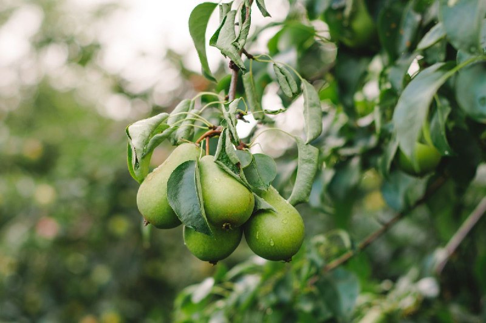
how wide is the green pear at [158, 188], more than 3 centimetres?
Yes.

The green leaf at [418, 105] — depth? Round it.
65 centimetres.

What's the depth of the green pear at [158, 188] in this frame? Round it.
67 centimetres.

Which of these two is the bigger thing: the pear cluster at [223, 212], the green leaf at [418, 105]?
The pear cluster.

